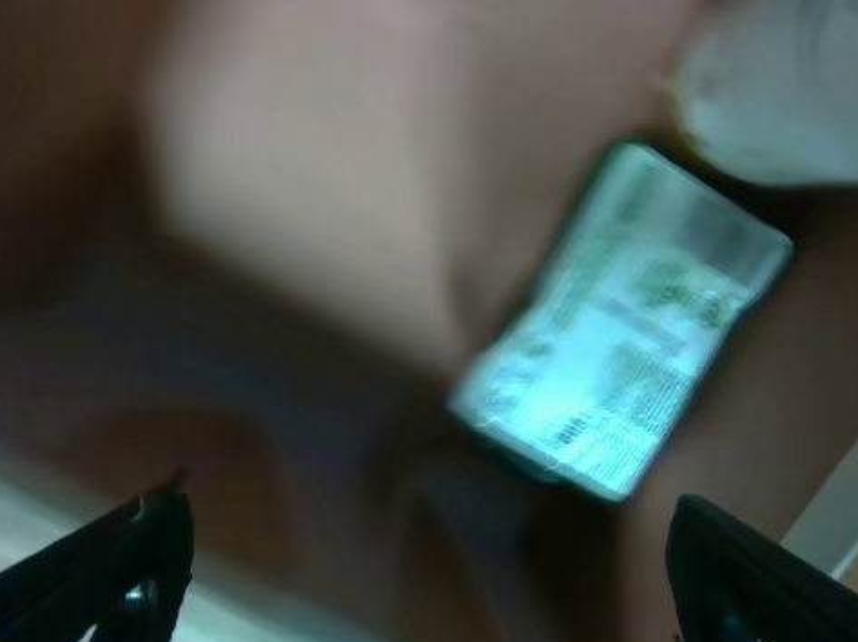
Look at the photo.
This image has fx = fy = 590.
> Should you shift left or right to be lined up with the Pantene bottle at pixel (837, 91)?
Right.
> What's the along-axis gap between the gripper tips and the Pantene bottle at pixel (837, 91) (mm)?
28mm.
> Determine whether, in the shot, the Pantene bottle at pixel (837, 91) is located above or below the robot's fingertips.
Above.
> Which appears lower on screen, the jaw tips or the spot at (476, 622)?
The spot at (476, 622).
